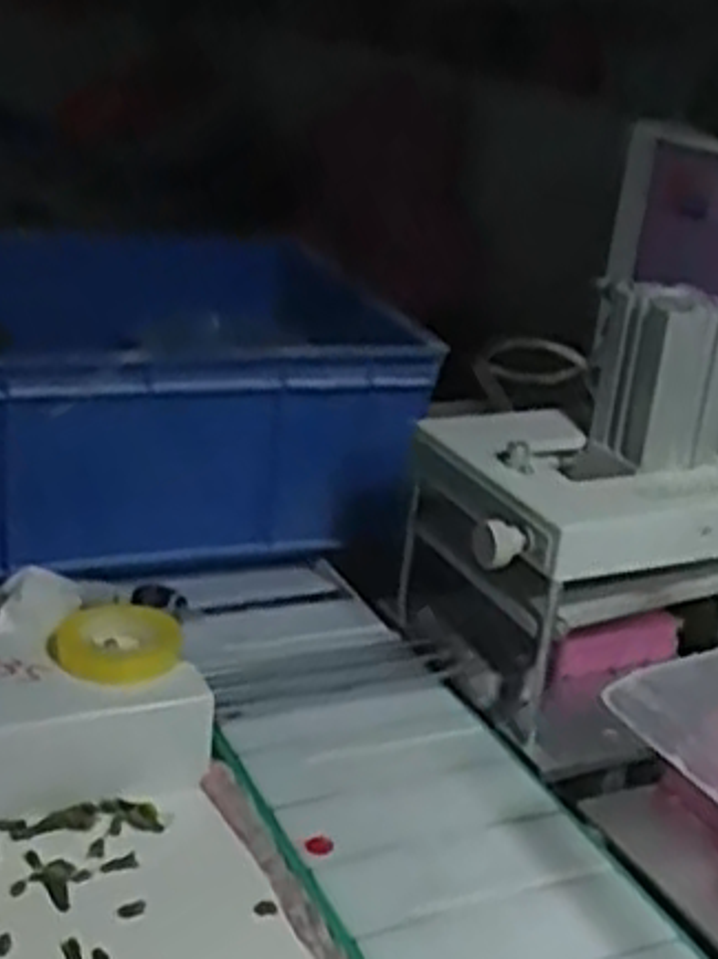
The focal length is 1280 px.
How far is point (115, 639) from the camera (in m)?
0.53
